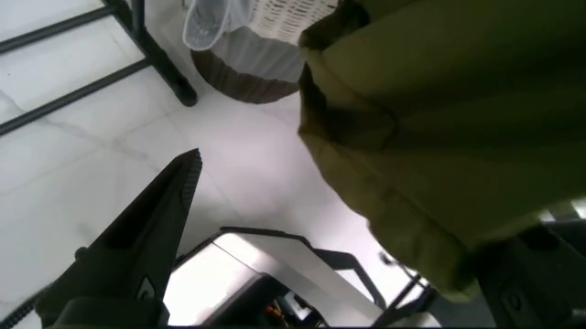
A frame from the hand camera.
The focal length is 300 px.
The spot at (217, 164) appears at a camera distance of 74.5 cm.
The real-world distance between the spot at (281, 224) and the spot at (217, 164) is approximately 23.0 cm.
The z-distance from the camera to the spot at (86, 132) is 63.2 cm.
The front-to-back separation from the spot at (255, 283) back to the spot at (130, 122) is 19.0 cm.
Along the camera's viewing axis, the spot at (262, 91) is 73.9 cm out.
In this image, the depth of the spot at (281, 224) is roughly 79.3 cm.
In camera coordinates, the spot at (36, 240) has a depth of 56.2 cm.
